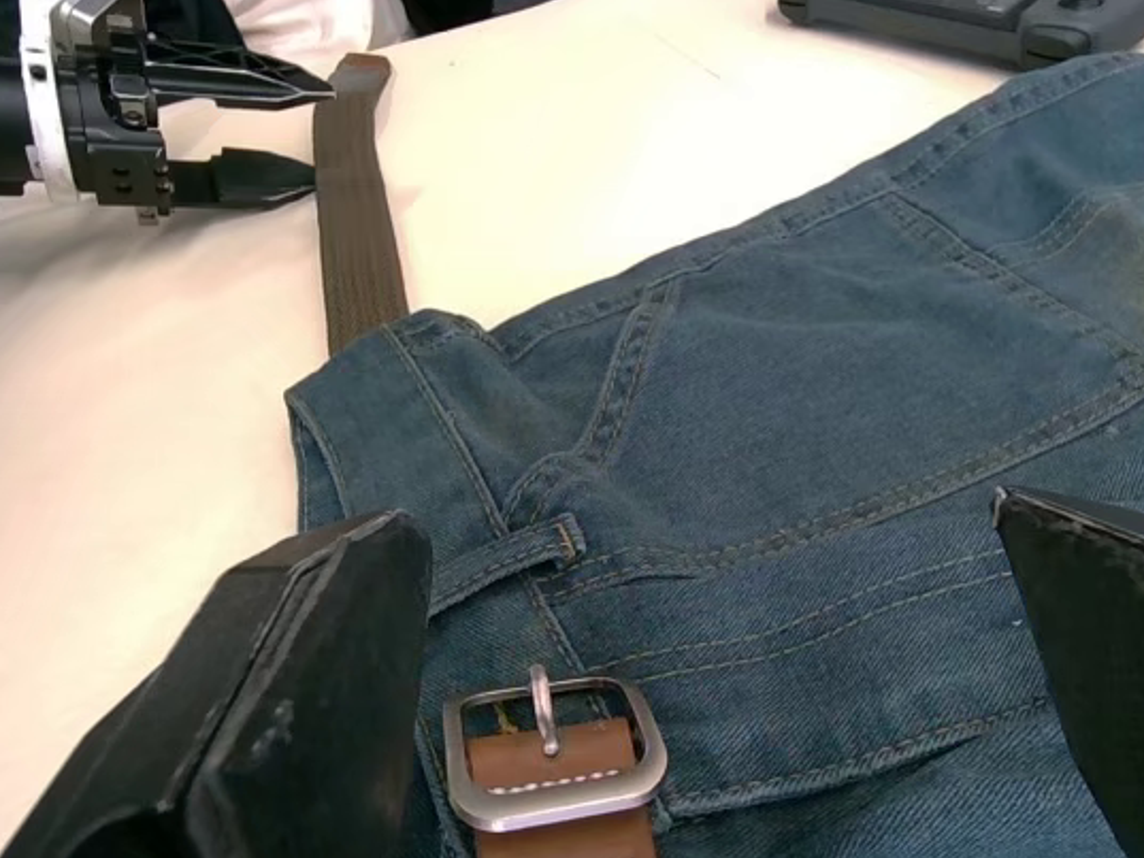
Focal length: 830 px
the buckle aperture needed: 0.04 meters
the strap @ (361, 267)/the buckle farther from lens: the strap
